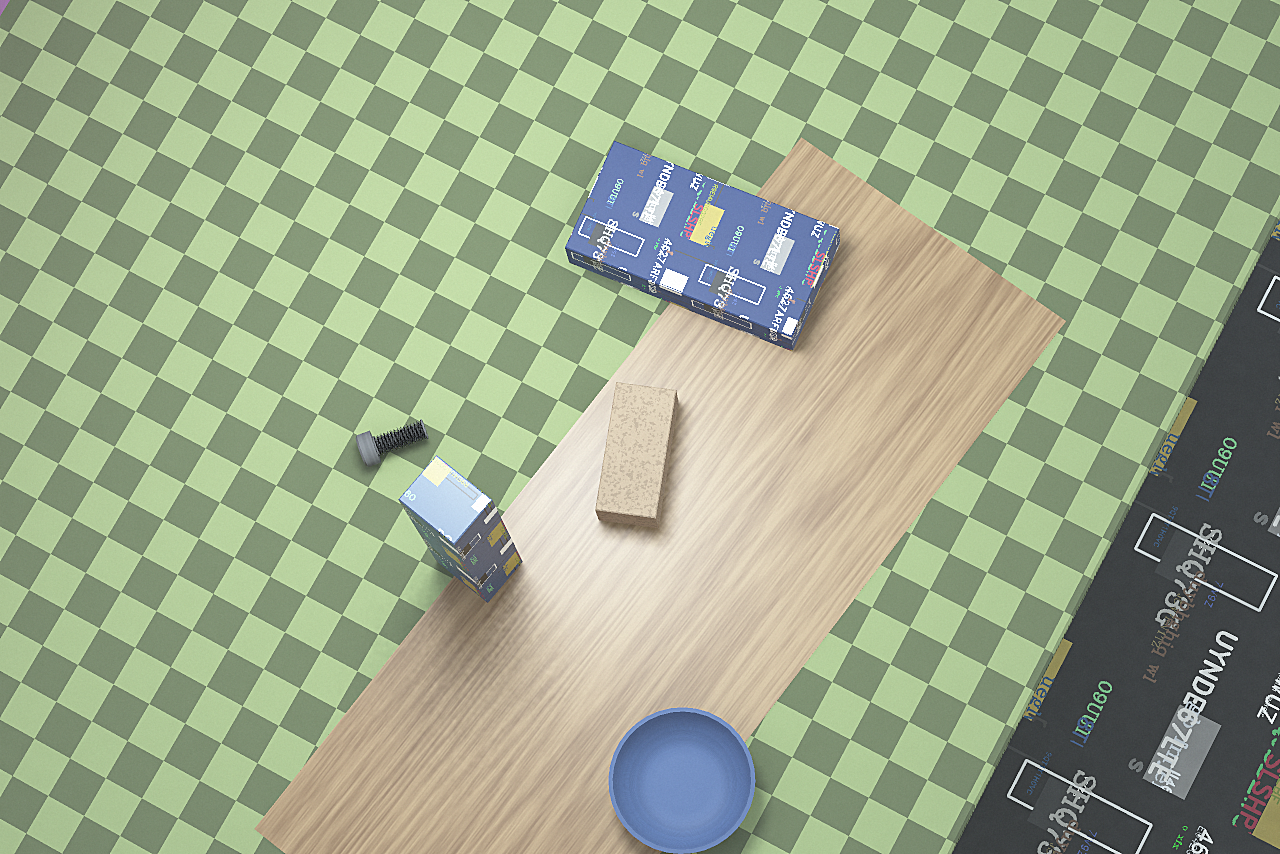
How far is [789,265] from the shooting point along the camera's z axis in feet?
7.16

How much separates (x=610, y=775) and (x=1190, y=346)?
52.3cm

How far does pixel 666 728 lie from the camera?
2.12 metres

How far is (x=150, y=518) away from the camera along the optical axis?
220.4cm

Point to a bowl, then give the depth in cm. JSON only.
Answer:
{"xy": [681, 780], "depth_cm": 212.3}

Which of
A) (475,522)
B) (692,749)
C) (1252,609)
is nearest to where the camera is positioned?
(475,522)

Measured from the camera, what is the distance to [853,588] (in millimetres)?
2154

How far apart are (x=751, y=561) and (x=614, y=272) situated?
23.5 cm

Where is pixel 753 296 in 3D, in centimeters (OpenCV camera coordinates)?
(8.2, -9.4, 217.7)

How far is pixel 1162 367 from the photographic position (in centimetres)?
218.1

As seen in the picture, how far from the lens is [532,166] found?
7.397 feet

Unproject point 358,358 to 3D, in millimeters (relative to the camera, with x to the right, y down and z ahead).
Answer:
(-208, -51, 2225)

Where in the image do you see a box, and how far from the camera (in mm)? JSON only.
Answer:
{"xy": [637, 455], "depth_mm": 2156}

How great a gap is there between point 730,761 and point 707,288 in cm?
34.2

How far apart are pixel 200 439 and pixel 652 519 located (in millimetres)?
344

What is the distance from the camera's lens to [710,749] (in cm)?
212.6

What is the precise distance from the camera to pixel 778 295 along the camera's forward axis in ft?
7.14

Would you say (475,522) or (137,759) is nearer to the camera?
(475,522)
